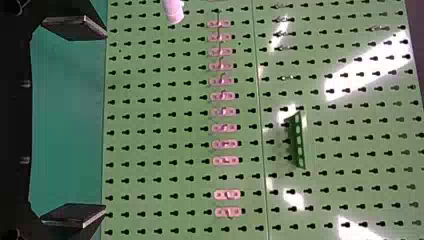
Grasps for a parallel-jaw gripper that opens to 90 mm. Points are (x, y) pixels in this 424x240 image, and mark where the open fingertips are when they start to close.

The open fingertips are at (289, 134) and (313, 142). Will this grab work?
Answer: Yes

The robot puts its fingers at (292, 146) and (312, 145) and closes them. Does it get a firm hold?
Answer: Yes

